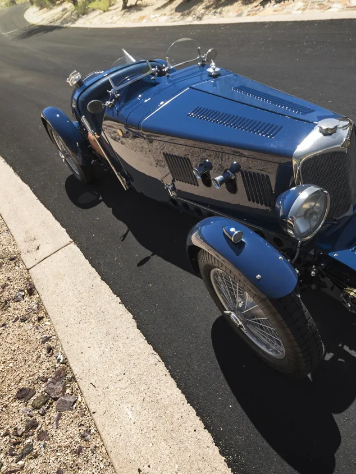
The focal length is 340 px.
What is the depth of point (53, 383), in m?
2.918
